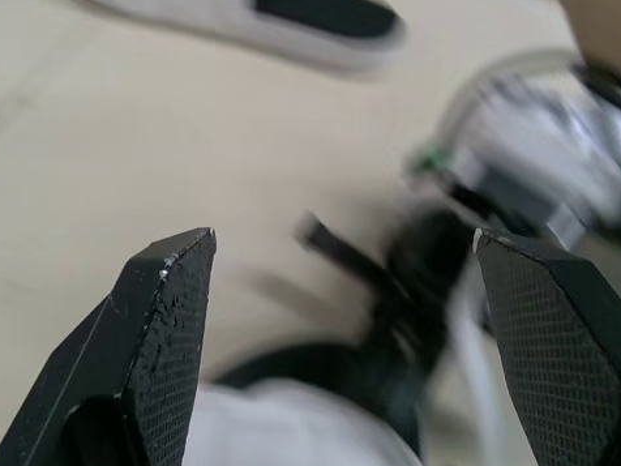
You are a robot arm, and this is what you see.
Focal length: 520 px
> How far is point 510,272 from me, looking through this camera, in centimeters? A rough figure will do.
9 cm.
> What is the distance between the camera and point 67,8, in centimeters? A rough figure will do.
Looks like 36 cm.
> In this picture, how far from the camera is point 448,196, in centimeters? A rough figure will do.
Approximately 20 cm.
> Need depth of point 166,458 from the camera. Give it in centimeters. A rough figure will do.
About 7 cm.
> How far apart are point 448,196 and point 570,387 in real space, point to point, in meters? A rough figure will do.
I get 0.13 m.
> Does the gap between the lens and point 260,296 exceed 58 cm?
no
